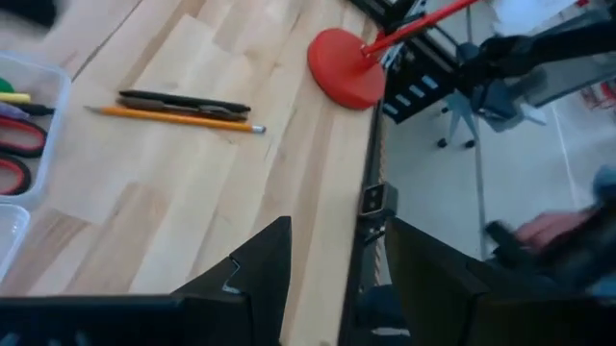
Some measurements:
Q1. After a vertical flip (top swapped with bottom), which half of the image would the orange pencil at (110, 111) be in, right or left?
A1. Left

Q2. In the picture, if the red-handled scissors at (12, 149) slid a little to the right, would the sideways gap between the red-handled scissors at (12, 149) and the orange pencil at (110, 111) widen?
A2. No

